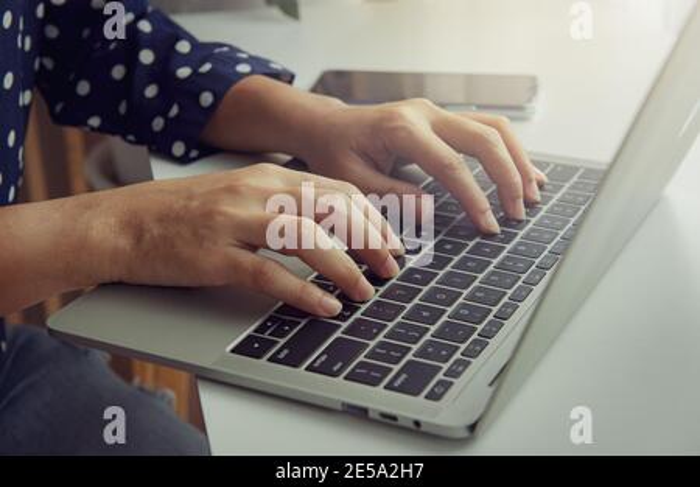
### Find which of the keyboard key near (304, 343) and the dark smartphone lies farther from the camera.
The dark smartphone

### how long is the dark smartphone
Approximately 14.8 centimeters

